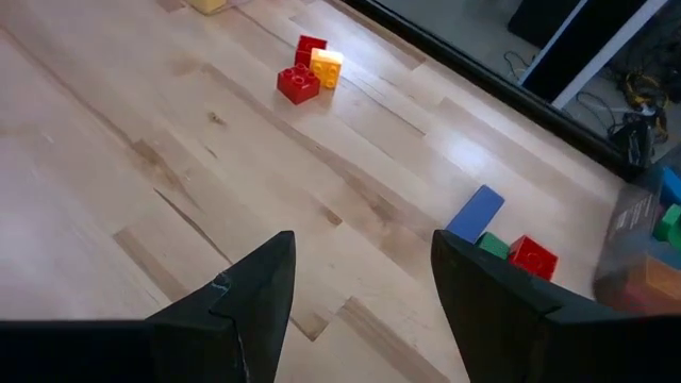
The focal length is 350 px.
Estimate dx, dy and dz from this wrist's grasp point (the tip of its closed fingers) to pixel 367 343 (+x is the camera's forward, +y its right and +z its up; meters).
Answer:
(0.128, 0.009, -0.088)

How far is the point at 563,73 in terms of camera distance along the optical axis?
103.6cm

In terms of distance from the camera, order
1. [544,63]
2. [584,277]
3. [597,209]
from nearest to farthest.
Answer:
[584,277], [597,209], [544,63]

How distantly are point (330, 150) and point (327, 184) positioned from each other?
39 millimetres

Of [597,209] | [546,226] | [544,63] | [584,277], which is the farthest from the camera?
[544,63]

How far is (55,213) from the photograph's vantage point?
9.69 inches

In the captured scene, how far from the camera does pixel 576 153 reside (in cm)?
39.6

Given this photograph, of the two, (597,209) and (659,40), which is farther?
(659,40)

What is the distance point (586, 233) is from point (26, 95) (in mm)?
527

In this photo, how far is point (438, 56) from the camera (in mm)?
446

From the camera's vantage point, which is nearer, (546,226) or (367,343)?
(367,343)

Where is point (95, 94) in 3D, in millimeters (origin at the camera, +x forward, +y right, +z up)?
(313, -223, 86)

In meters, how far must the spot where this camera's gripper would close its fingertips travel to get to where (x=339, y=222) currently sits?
0.178

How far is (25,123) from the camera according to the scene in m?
0.282

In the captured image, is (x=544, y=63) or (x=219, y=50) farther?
(x=544, y=63)

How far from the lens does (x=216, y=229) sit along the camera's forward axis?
0.264 meters

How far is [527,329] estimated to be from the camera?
0.206ft

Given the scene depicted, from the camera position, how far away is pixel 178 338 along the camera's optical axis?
0.039 meters

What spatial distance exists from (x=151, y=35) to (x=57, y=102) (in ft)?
0.406

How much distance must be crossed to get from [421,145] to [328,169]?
107 mm

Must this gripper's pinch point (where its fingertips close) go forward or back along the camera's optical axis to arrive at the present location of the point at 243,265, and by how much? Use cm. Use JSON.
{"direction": "back", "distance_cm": 3.0}

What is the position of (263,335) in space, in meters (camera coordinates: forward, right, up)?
(0.071, -0.016, -0.030)

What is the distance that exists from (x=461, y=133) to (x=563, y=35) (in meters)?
0.903

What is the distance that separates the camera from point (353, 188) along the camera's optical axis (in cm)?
30.9

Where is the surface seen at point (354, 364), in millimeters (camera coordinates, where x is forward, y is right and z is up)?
(228, 10, -116)

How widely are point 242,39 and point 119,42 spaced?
125 mm

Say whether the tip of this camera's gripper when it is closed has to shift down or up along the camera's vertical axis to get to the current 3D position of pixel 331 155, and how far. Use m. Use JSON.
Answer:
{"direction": "up", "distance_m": 0.049}
